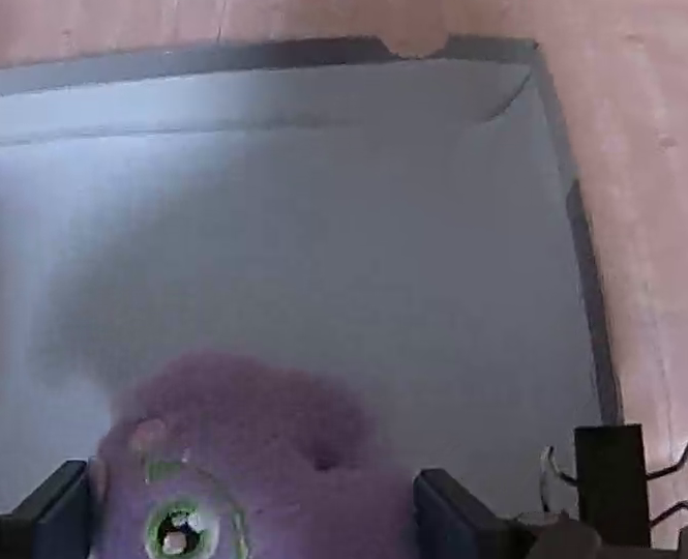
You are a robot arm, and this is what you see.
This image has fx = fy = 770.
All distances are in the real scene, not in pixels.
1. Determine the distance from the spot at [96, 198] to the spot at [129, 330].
4.9 centimetres
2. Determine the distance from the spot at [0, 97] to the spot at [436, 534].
19.6 centimetres
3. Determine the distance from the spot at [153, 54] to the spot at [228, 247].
6.7 centimetres
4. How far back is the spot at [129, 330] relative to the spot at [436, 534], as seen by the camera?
8.7 centimetres
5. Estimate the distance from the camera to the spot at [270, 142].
23.5 centimetres
